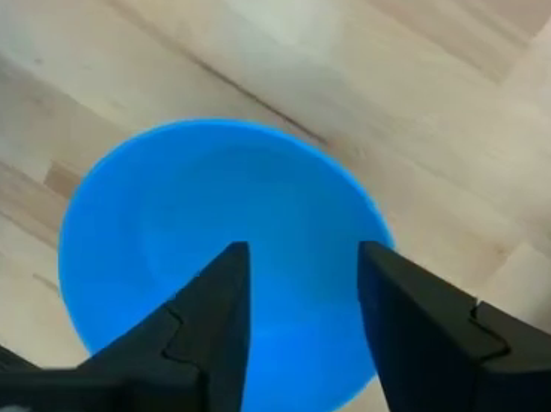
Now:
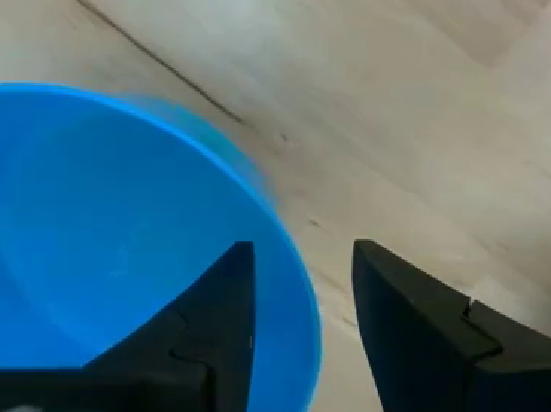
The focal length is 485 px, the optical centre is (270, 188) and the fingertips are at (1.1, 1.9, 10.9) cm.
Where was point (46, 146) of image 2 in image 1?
[183, 172]
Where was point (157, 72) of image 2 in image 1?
[260, 111]
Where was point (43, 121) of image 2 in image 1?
[183, 153]
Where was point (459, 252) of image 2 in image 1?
[499, 226]
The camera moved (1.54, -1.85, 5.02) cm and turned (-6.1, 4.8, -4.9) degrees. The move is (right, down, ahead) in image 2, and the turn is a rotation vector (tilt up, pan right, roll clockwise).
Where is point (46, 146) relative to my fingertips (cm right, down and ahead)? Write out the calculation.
Same point in image 1: (183, 172)
Lens distortion: small
Corrected for the turn = (183, 172) rotated by (6.1, -4.8, 4.9) degrees = (143, 110)
Parallax in x = 143 − 46 = 97 px
Pixels from centre = 143 − 270 = -127 px
Depth = (focal length × move right − pixels from centre × move ahead) ÷ parallax = (485 × 1.54 − (-127) × 5.02) ÷ 97 = (746.9 − (-637.54)) ÷ 97 = 1384.44 ÷ 97 = 14.3 cm
Right of the camera = (x − centre x) × depth ÷ focal length = (46 − 270) × 14.3 ÷ 485 = -6.6 cm
Down from the camera = (y − centre y) × depth ÷ focal length = (146 − 188) × 14.3 ÷ 485 = -1.2 cm
Offset = (right, down, depth) − fingertips = (-6.6, -1.2, 14.3) − (1.1, 1.9, 10.9) = (-7.7, -3.1, 3.4) cm
Between the fingers? no
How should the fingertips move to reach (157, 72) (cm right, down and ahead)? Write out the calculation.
Same point in image 1: (260, 111)
Lens distortion: small
Corrected for the turn = (260, 111) rotated by (6.1, -4.8, 4.9) degrees = (228, 54)
Parallax in x = 228 − 157 = 71 px
Pixels from centre = 228 − 270 = -42 px
Depth = (focal length × move right − pixels from centre × move ahead) ÷ parallax = (485 × 1.54 − (-42) × 5.02) ÷ 71 = (746.9 − (-210.84)) ÷ 71 = 957.74 ÷ 71 = 13.5 cm
Right of the camera = (x − centre x) × depth ÷ focal length = (157 − 270) × 13.5 ÷ 485 = -3.1 cm
Down from the camera = (y − centre y) × depth ÷ focal length = (72 − 188) × 13.5 ÷ 485 = -3.2 cm
Offset = (right, down, depth) − fingertips = (-3.1, -3.2, 13.5) − (1.1, 1.9, 10.9) = (-4.2, -5.1, 2.6) cm
Between the fingers? no
